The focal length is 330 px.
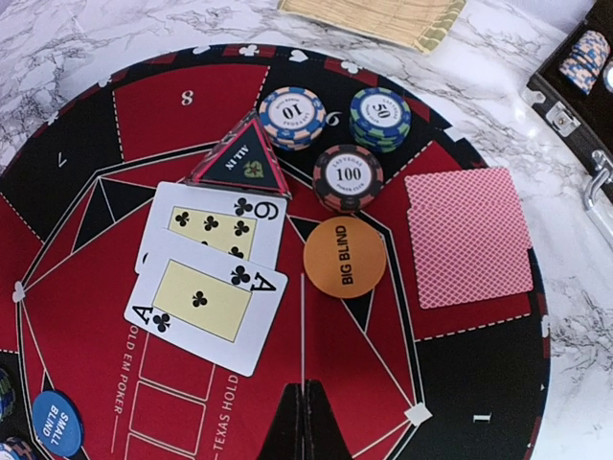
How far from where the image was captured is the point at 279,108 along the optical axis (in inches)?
7.75

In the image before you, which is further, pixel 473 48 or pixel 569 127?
pixel 473 48

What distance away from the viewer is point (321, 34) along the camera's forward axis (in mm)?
251

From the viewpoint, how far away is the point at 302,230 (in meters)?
0.199

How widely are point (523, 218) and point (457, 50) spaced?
0.538ft

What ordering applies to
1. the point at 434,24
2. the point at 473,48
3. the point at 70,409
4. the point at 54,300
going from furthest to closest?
1. the point at 473,48
2. the point at 434,24
3. the point at 54,300
4. the point at 70,409

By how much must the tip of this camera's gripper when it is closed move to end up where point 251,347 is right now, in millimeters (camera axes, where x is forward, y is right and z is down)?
(85, -28, 16)

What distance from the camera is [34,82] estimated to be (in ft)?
0.822

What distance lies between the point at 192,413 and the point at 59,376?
101mm

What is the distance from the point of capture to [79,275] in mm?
190

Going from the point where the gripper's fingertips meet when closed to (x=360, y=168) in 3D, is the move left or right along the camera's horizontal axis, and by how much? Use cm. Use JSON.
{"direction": "right", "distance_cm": 3.5}

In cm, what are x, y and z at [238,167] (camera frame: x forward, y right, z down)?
(20.6, -3.8, -3.8)

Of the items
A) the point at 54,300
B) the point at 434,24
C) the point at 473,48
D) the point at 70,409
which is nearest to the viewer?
the point at 70,409

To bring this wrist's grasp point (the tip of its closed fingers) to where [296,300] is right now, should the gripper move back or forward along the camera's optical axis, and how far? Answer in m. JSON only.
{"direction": "forward", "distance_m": 0.092}

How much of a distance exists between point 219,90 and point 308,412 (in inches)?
8.88

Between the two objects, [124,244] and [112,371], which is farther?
[124,244]

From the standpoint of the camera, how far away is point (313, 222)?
20.0 cm

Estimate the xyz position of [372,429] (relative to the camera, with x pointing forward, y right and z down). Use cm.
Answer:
(16.3, 4.2, 11.6)

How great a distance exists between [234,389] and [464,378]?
137 millimetres

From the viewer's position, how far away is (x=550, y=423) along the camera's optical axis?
0.158 meters

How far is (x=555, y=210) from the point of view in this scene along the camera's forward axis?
204mm

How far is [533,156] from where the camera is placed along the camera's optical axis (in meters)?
0.217

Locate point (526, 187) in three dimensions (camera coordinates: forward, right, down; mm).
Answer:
(209, 173, -31)

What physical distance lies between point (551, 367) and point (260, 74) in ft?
1.001

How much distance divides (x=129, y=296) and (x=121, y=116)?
0.142m

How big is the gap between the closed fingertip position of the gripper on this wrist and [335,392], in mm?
89

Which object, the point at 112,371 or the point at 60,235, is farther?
the point at 60,235
